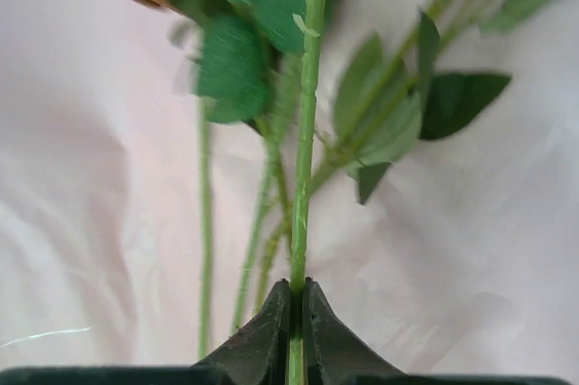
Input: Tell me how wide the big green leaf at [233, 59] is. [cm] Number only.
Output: 2.9
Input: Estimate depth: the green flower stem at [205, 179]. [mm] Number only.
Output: 260
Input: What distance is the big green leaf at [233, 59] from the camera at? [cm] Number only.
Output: 18.2
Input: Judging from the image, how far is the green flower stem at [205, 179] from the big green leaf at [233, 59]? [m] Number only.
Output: 0.095
